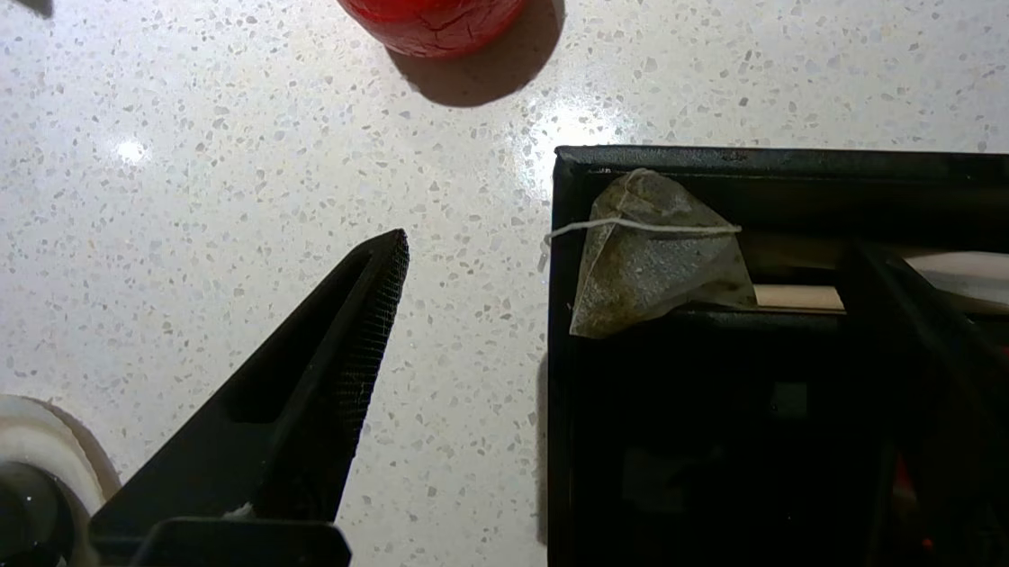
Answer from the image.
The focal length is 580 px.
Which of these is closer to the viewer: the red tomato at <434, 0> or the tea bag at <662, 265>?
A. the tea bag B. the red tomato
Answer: A. the tea bag
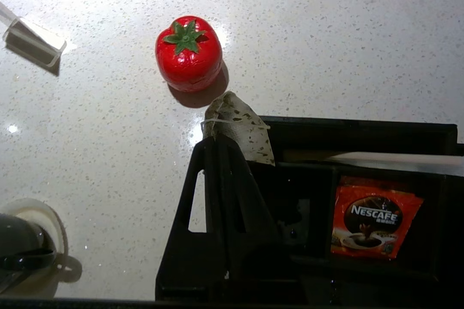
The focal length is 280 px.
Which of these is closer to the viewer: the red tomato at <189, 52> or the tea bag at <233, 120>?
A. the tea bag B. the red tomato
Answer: A. the tea bag
